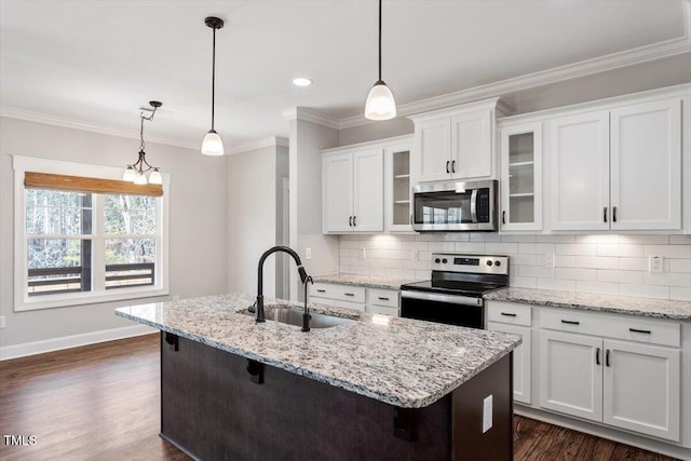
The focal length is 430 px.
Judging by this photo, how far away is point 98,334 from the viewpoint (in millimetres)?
5172

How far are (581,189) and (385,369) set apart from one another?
91.6 inches

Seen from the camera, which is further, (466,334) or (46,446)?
(46,446)

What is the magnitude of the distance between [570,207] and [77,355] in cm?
504

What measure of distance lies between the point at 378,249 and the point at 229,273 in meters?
2.90

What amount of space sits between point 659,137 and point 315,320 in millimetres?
2476

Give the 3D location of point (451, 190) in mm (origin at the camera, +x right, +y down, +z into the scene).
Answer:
(902, -339, 3611)

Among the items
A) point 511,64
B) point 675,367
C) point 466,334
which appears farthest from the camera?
point 511,64

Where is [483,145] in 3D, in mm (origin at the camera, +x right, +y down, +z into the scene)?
(1113, -690, 3441)

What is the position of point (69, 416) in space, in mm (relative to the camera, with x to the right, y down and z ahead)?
(-2043, 1375, 3152)

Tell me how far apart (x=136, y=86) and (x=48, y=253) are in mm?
2435

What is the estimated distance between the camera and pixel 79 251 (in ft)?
16.7

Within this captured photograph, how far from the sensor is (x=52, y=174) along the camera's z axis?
15.6 ft

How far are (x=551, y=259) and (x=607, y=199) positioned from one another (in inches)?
26.6

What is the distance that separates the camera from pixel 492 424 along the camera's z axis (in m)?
1.79

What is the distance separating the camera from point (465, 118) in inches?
139

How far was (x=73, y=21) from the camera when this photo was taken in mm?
2602

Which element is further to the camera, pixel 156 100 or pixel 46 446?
pixel 156 100

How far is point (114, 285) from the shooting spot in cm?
540

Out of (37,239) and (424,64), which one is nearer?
(424,64)

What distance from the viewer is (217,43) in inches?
115

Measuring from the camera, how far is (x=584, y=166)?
3027mm

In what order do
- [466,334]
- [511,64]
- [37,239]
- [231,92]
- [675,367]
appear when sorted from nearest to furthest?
[466,334], [675,367], [511,64], [231,92], [37,239]
